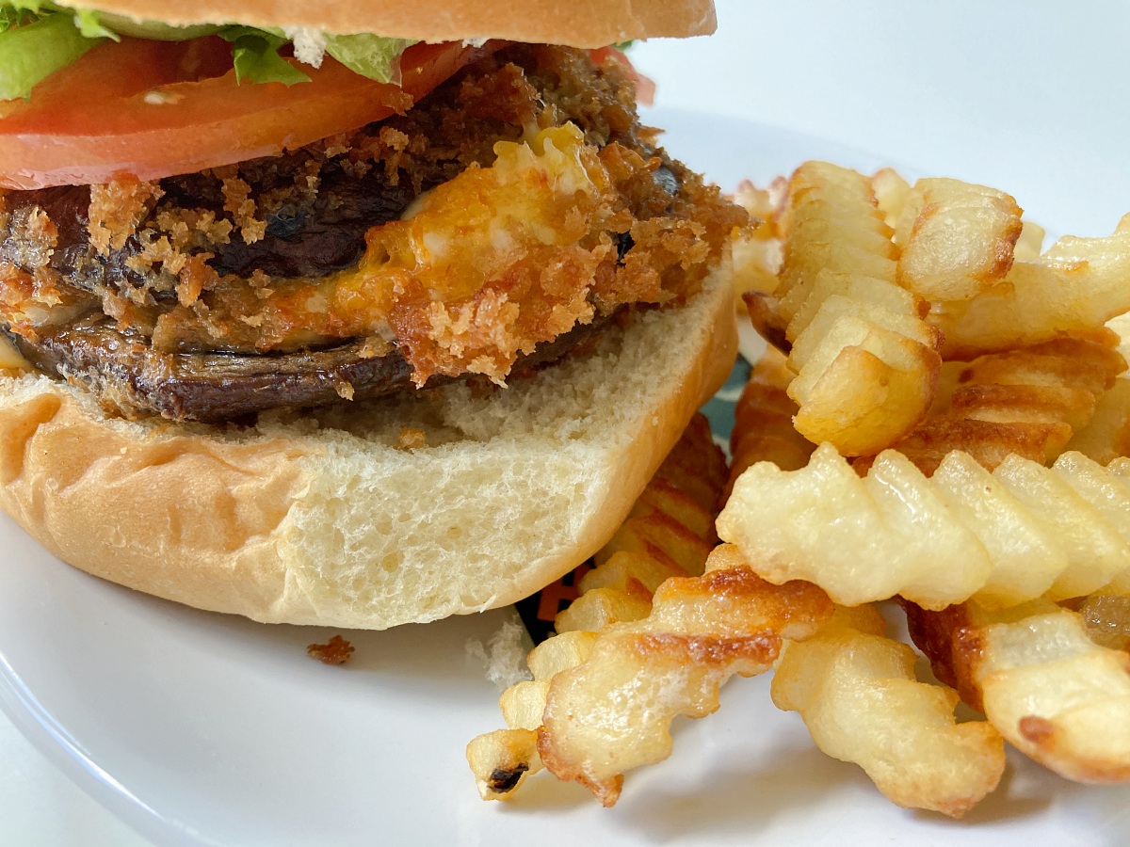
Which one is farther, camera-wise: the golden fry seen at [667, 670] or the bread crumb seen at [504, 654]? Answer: bread crumb
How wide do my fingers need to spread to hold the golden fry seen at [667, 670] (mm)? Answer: 12
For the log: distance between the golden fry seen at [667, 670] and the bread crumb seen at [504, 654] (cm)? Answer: 4.5
